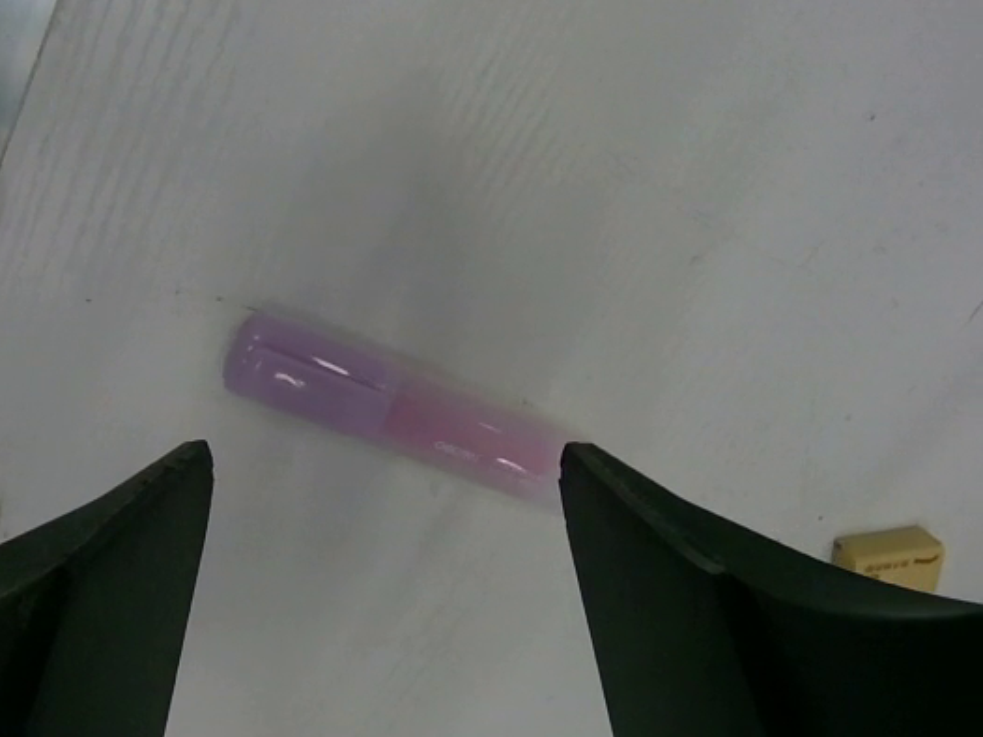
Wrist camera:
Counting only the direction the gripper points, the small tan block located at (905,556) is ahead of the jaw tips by 0.025 m.
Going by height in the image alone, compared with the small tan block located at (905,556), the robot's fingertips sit higher.
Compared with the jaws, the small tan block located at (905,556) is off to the right.
